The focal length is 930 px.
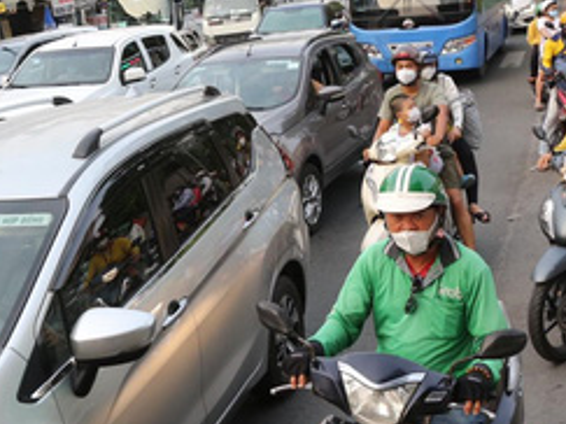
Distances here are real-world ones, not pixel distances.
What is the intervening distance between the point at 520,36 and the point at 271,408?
25.0 metres

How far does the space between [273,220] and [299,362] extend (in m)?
2.06

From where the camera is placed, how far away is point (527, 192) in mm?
9782

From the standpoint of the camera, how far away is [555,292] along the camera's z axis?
5676 millimetres

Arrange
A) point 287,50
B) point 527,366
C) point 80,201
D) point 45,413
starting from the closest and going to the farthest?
point 45,413, point 80,201, point 527,366, point 287,50

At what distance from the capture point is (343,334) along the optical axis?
3.43 metres

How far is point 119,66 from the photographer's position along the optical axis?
40.4ft

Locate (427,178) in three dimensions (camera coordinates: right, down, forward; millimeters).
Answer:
(477, -122, 3315)

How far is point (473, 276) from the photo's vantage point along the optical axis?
3.41 metres

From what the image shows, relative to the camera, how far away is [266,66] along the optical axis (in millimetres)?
9267

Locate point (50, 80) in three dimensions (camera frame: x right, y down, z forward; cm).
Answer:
(-312, -176, 1218)

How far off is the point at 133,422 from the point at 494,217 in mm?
6033

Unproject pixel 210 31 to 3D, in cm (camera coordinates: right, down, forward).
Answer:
(-210, -530, 2715)

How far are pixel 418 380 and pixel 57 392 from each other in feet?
3.69

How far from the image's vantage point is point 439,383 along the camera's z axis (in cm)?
296

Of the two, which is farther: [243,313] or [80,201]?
[243,313]

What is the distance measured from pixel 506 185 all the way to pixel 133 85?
196 inches

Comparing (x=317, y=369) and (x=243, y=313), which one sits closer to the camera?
(x=317, y=369)

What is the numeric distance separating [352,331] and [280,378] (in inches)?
73.6

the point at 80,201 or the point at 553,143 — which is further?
the point at 553,143

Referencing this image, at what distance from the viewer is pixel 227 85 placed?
9.30m

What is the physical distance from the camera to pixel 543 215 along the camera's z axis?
5.89 m

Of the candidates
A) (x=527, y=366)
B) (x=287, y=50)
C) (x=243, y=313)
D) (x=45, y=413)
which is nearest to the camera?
(x=45, y=413)
